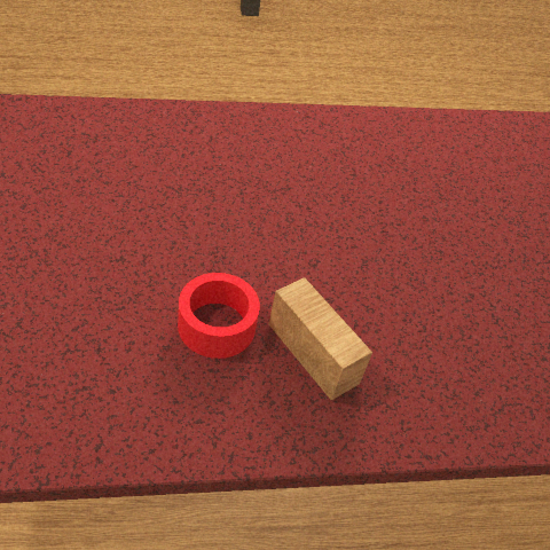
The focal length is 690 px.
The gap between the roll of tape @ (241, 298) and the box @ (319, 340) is 1.8 cm.
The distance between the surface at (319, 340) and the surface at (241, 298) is 13.4 cm.
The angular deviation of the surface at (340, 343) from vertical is 90 degrees.
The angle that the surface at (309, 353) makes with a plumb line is 0 degrees.
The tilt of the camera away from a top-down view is 42 degrees.
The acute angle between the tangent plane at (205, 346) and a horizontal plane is 90 degrees.
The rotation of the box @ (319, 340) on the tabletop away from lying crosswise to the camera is 54 degrees.
